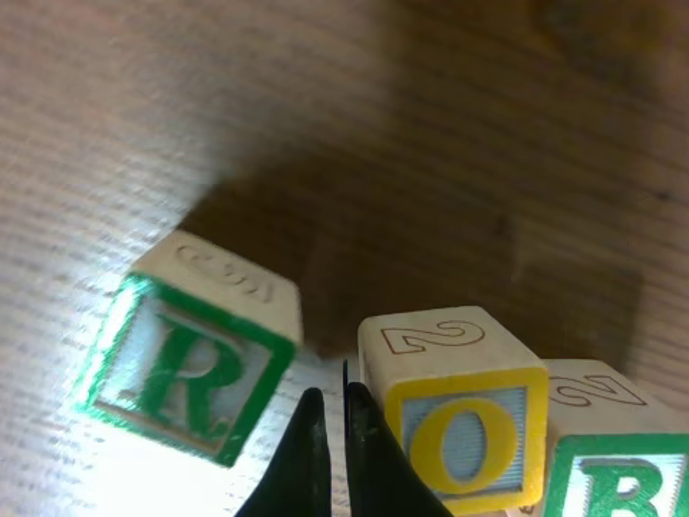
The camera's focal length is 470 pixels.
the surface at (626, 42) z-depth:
10.1 centimeters
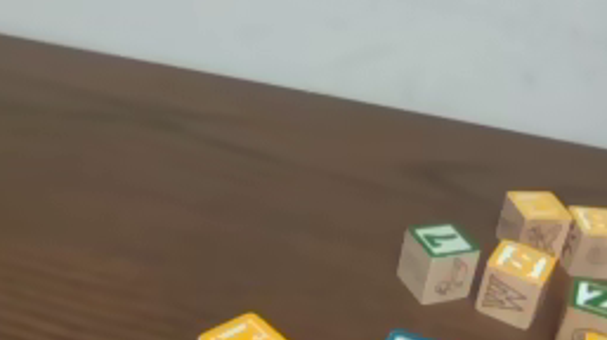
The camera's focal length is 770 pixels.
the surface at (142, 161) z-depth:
50.5 centimeters
